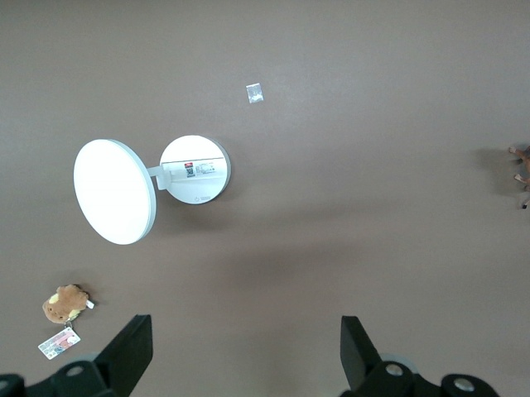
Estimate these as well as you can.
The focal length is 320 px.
**Question:** Teleop here, how wide is the small brown plush seen at [70, 301] so I can set the jaws in centimetres?
**Answer:** 7.9 centimetres

**Question:** The small brown plush seen at [70, 301] — depth in centimetres?
**Answer:** 60.9 centimetres

